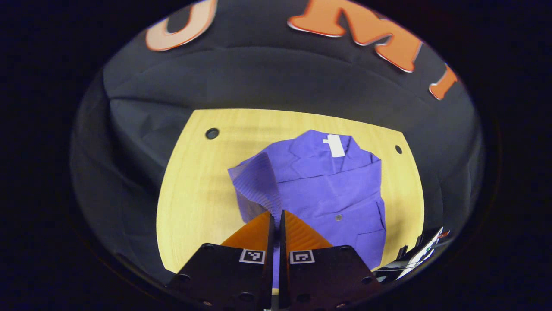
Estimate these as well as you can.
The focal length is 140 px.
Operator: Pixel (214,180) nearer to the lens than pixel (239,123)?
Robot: yes
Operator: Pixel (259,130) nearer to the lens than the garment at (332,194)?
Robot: no
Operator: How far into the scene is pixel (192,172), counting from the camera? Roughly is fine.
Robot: 384mm
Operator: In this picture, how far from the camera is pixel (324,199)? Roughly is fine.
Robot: 367mm
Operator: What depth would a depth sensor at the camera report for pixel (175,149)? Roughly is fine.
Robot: 420mm
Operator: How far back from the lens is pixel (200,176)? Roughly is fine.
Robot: 381mm
